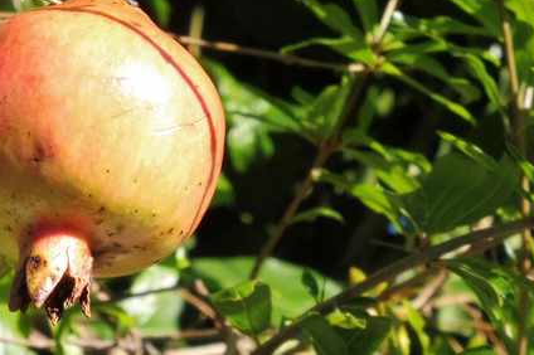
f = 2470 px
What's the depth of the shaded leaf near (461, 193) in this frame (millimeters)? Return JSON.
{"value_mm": 829}

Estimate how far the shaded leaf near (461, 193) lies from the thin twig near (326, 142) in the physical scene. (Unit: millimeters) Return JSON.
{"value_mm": 160}

